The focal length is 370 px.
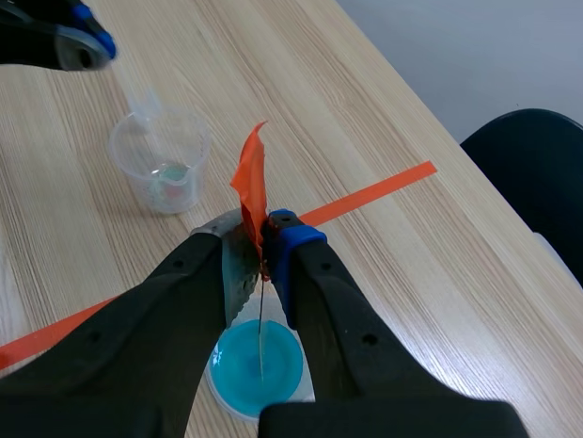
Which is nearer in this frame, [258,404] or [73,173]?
[258,404]

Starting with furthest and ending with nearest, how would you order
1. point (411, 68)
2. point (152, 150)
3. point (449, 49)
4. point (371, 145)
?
point (411, 68)
point (449, 49)
point (371, 145)
point (152, 150)

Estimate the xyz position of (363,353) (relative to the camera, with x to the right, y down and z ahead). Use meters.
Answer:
(0.012, 0.023, 0.062)

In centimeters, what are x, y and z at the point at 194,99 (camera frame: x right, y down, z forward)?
(-13.1, -16.1, 49.7)

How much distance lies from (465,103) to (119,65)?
3.055 ft

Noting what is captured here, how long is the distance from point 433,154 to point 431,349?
268 millimetres

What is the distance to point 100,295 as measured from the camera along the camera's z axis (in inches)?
14.42

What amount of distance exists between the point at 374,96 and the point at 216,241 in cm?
51.0

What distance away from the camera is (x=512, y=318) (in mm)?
423

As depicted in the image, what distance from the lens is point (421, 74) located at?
3.278 ft

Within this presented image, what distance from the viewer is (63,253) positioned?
0.38 meters

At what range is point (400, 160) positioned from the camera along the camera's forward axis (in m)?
0.50

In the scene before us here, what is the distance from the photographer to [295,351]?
354 millimetres

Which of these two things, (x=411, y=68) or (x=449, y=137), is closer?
(x=449, y=137)

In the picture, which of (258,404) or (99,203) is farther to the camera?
(99,203)

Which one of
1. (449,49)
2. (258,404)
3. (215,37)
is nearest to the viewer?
(258,404)

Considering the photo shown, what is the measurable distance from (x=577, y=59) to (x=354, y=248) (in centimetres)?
88.0

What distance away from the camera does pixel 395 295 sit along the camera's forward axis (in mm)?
415

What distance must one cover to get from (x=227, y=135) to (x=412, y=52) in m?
0.70

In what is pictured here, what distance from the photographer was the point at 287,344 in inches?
14.05

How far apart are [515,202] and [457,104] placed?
0.64 metres

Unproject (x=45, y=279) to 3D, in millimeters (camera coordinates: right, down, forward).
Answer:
(-244, 60, 366)

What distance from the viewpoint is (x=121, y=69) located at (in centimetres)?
50.1
